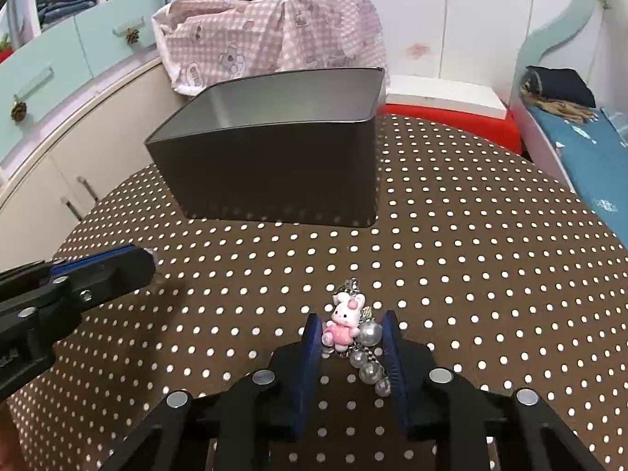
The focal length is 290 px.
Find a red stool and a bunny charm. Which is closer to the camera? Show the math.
Red stool: pixel (505, 133), depth ≈ 99.2 cm
Bunny charm: pixel (340, 332), depth ≈ 11.7 cm
Depths: 11.7 < 99.2
Closer: bunny charm
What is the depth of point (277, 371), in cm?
8.0
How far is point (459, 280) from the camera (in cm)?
14.4
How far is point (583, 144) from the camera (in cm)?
75.1
